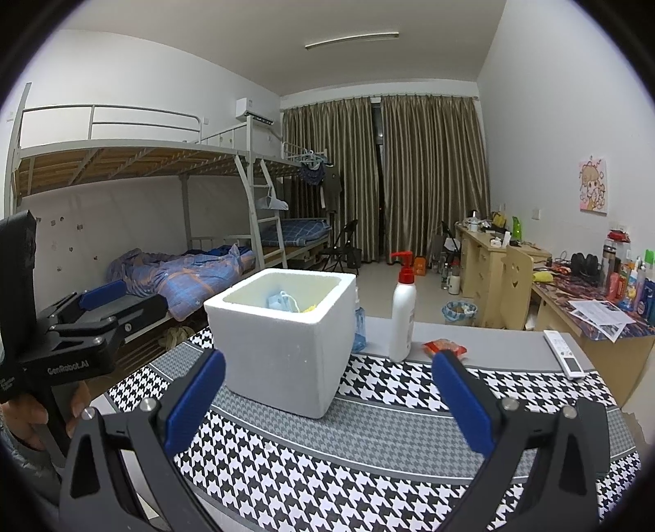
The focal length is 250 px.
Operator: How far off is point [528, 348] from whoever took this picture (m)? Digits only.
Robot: 0.40
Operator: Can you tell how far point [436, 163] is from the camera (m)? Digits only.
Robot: 3.15
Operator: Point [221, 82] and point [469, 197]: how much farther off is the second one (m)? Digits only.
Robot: 0.75
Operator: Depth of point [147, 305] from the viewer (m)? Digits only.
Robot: 0.13
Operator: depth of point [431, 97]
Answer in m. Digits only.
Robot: 2.82
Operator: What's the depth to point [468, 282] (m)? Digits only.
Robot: 2.36
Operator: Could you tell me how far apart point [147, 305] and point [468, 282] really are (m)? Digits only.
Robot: 2.74
